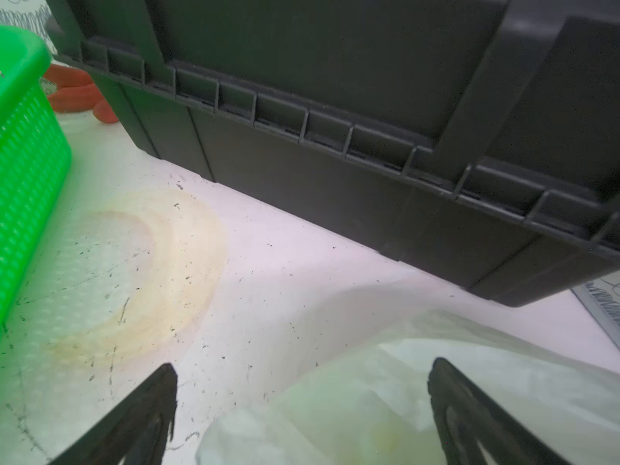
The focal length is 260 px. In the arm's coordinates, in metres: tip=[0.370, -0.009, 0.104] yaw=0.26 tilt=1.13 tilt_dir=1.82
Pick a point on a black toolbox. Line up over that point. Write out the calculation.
Black toolbox: at (464, 131)
Going straight down, the gripper lands at: (297, 406)
Offset right in the picture: about 0.073 m
Offset up in the picture: about 0.087 m
Picture right, in the arm's axes = (cos(yaw), sin(yaw)) = (cos(0.26), sin(0.26)) = (0.966, 0.257)
Picture up, in the arm's axes = (-sin(yaw), cos(yaw)) = (-0.257, 0.966)
Move = offset right * picture right + offset up * picture up = 0.073 * (0.966, 0.257) + 0.087 * (-0.257, 0.966) = (0.048, 0.103) m
Goal = tip + move = (0.370, -0.009) + (0.048, 0.103) = (0.418, 0.094) m
Distance to move = sqrt(0.048^2 + 0.103^2) = 0.114 m
Lined up to begin with (within 0.02 m)? 0.114 >= 0.02, so no
